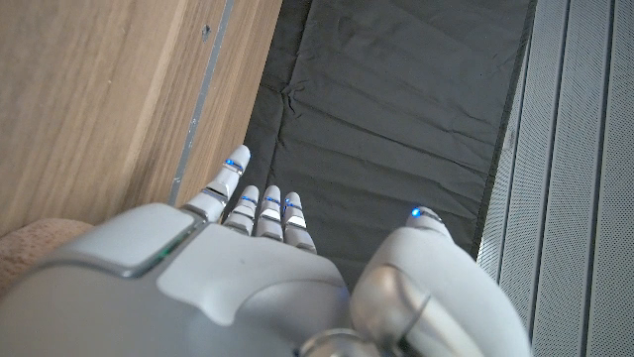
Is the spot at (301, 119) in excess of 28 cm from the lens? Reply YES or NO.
YES
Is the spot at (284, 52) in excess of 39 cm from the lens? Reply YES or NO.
YES
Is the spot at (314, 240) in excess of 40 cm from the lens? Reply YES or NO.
YES
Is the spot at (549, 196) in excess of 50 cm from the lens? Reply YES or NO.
YES
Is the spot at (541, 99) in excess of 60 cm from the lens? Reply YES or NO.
YES
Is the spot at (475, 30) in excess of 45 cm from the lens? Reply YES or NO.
YES
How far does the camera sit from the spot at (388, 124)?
72.2 cm
